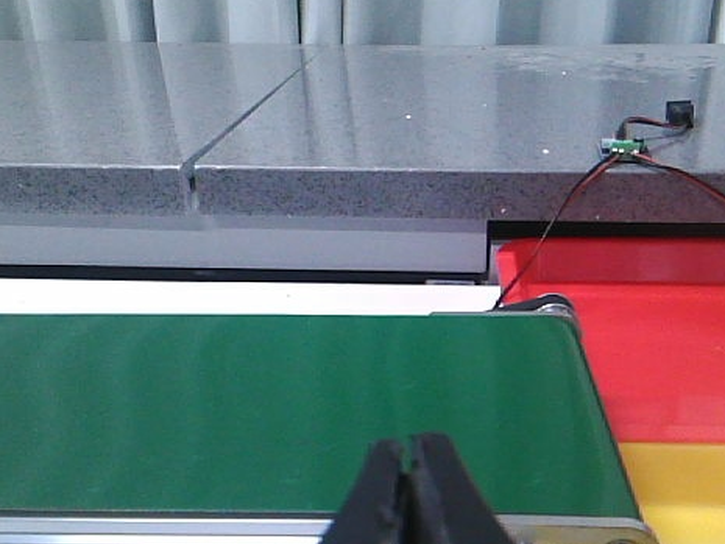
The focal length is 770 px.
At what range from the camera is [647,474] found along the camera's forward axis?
1.185ft

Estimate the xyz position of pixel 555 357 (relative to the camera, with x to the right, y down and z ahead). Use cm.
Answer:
(9.2, 4.1, 35.9)

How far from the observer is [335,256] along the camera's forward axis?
1.979ft

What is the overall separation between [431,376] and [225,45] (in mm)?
847

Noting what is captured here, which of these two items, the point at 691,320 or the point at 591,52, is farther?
the point at 591,52

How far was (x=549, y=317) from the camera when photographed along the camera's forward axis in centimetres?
39.4

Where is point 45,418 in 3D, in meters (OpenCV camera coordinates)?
(-0.133, 0.062, 0.333)

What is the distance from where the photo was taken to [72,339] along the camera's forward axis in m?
0.395

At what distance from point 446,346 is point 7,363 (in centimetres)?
20.9

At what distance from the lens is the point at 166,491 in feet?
0.941

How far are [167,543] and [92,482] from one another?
0.040 metres

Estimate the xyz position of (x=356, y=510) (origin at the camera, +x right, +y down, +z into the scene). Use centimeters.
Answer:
(-0.1, 2.8, 9.0)

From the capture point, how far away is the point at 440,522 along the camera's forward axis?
0.283 feet

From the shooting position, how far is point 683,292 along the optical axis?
562 millimetres

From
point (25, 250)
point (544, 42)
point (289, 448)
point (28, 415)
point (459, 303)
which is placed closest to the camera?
point (289, 448)

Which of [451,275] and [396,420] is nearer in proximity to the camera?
[396,420]

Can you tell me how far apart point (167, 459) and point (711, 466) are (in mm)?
248

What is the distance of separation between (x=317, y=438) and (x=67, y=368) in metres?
0.134

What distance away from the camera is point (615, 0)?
1050mm

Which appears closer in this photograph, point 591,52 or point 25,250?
point 25,250

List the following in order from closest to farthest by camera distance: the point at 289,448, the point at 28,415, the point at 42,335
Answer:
1. the point at 289,448
2. the point at 28,415
3. the point at 42,335

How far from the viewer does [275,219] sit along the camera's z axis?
58.8 centimetres

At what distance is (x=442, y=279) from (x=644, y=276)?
6.07 inches
